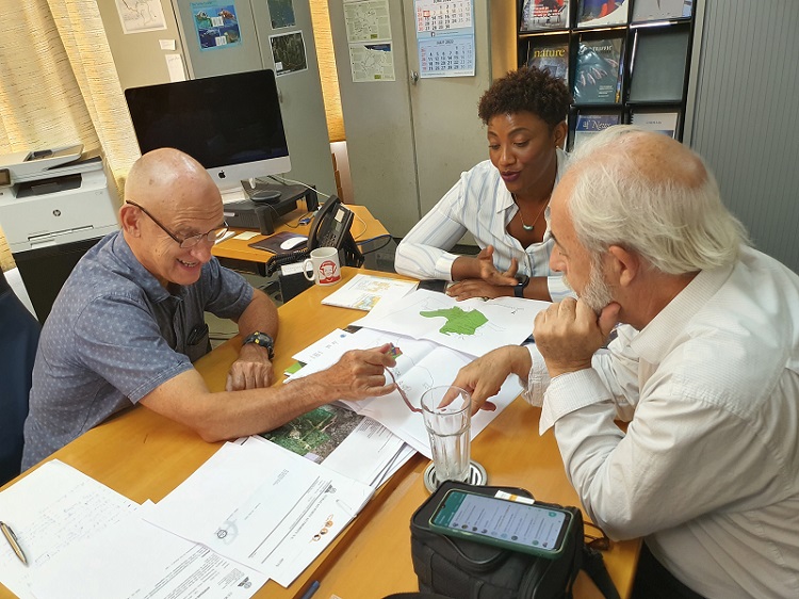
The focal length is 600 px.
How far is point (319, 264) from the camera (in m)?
1.729
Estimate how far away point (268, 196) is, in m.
2.261
